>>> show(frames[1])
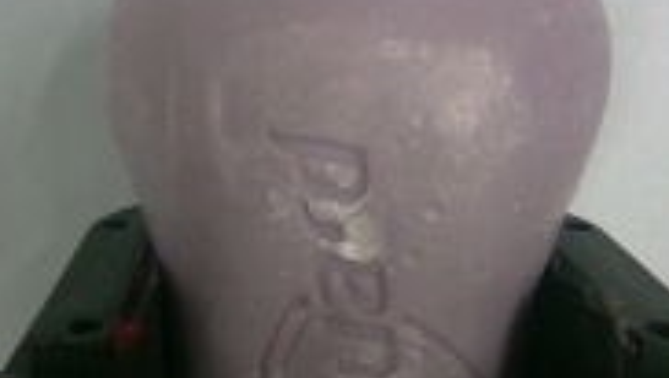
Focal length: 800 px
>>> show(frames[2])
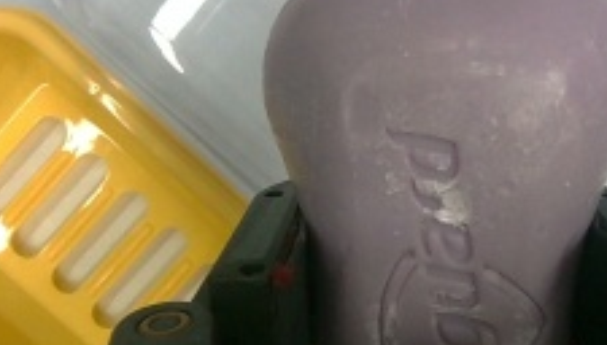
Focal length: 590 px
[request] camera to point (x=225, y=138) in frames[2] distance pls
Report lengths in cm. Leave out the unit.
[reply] 20.5
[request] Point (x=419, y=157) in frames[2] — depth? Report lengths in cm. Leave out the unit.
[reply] 7.5
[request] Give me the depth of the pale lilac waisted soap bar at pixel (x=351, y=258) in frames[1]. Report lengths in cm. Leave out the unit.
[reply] 7.7
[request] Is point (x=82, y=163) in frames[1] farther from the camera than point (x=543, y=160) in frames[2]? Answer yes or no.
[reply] Yes.
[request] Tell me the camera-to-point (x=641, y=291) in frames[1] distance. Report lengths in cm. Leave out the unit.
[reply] 8.3
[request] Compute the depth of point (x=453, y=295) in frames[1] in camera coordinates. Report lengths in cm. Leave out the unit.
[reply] 8.0
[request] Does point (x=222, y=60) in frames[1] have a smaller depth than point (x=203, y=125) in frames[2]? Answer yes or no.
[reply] Yes.
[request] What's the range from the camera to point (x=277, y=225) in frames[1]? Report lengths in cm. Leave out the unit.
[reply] 7.7
